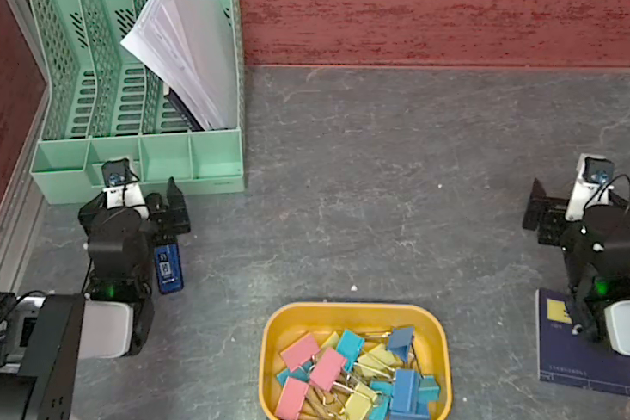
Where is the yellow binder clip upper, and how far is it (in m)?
(357, 406), 0.804 m
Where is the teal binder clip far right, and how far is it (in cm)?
(348, 348), 84.2 cm
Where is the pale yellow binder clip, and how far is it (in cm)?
(376, 362), 84.7 cm
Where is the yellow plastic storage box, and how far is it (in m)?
(432, 322), 0.847 m
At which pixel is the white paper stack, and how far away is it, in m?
(185, 31), 0.956 m
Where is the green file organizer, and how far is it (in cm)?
(104, 107), 111.1 cm
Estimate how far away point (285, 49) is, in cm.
124.1
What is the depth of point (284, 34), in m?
1.207
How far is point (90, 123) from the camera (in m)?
1.037
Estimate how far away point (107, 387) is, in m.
0.849
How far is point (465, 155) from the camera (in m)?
1.109
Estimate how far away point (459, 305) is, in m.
0.928
